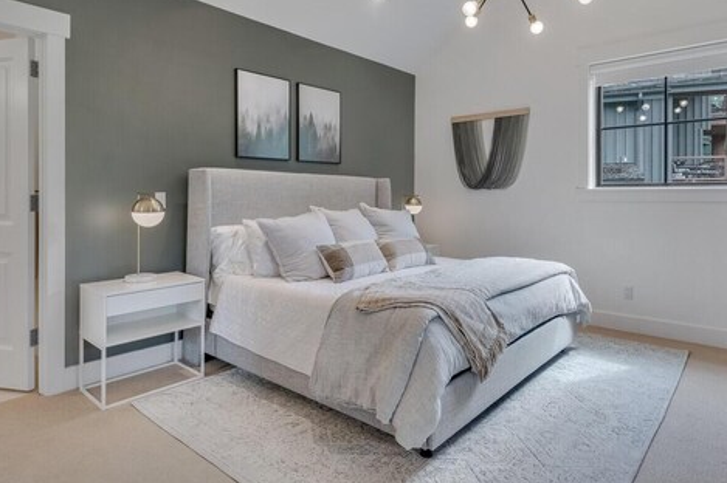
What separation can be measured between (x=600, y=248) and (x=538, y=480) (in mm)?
2899

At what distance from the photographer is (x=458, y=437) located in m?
2.50

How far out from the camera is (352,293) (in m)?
2.60

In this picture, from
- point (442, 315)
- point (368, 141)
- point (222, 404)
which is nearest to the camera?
point (442, 315)

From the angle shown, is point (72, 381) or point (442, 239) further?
point (442, 239)

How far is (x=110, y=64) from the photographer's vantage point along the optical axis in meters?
3.20

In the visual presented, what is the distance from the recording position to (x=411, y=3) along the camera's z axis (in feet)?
15.4

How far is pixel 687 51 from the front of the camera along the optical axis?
388 centimetres

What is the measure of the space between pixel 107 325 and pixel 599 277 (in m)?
4.08

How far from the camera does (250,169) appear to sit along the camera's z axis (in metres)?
4.10

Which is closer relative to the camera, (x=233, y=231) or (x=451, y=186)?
(x=233, y=231)

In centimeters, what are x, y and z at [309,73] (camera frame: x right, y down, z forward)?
(-51, -161, 452)

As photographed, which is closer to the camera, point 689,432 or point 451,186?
point 689,432

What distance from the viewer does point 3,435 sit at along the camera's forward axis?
8.40ft

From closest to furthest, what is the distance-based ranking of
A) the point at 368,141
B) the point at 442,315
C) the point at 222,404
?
1. the point at 442,315
2. the point at 222,404
3. the point at 368,141

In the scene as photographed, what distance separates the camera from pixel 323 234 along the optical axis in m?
3.52

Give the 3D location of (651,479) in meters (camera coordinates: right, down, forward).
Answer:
(1.28, 1.05, 2.13)

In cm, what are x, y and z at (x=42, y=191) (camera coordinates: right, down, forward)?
(-194, -31, 297)

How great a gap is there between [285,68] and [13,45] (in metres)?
2.00

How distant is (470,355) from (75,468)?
188 centimetres

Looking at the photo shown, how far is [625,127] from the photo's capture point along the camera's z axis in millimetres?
4370

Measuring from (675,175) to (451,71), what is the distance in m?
2.52

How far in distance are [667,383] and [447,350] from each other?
192 cm
